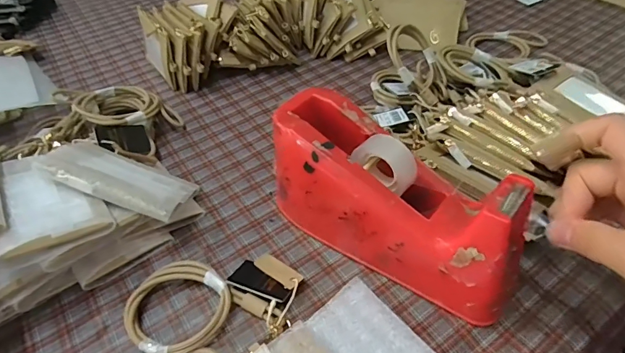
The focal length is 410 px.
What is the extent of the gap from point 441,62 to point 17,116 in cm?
50.5

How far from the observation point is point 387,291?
31.6 centimetres

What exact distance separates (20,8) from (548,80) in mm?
771

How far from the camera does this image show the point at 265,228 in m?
0.37

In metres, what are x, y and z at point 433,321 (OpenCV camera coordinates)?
(0.088, 0.105, 0.297)

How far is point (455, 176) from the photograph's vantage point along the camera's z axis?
33.8 cm

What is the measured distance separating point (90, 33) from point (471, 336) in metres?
0.68

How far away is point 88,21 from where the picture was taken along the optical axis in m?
0.69

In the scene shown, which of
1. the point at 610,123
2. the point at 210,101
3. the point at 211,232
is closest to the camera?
the point at 610,123

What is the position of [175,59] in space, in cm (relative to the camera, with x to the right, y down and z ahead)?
(-16.8, -14.3, 50.4)

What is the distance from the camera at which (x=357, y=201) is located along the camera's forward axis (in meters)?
0.30

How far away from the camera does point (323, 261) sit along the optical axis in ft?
1.11

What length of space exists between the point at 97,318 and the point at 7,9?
587 millimetres

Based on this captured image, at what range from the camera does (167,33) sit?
0.49 m

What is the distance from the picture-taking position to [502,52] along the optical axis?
0.55 meters

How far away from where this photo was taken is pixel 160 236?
1.169 feet

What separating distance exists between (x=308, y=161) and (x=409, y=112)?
16.8cm

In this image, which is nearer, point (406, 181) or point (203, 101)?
point (406, 181)

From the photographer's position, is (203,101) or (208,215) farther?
(203,101)

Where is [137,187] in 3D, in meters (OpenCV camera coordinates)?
(-0.146, 0.009, 0.342)

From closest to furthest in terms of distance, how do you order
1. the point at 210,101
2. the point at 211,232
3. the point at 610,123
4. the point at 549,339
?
the point at 610,123
the point at 549,339
the point at 211,232
the point at 210,101

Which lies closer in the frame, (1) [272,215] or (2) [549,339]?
(2) [549,339]

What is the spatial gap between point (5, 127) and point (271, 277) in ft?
1.31
